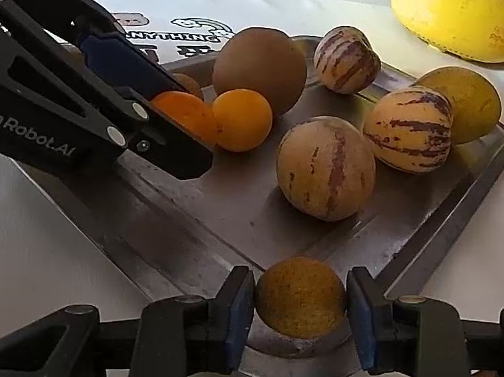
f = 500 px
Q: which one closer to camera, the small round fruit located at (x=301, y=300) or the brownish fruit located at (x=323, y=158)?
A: small round fruit
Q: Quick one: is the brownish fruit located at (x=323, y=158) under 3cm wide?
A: no
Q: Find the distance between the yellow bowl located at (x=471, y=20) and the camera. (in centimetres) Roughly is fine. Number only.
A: 48
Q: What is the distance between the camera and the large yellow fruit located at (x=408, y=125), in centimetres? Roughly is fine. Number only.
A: 26
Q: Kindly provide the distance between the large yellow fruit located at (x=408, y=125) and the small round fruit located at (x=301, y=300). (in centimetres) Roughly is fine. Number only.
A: 15
